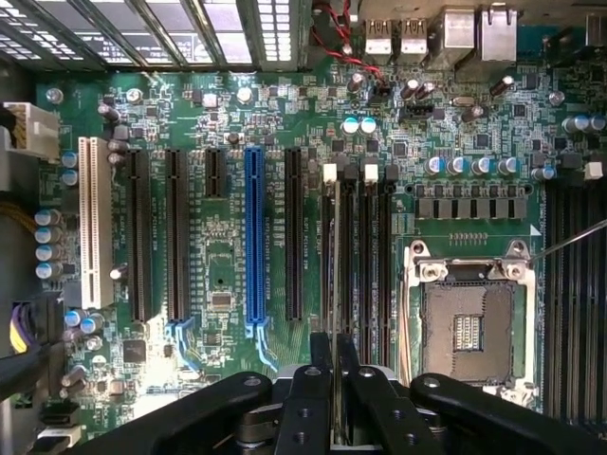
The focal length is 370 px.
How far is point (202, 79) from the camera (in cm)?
19.9
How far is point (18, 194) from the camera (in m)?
0.19
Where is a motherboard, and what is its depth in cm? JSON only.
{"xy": [243, 213], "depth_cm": 20.2}
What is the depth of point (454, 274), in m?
0.20
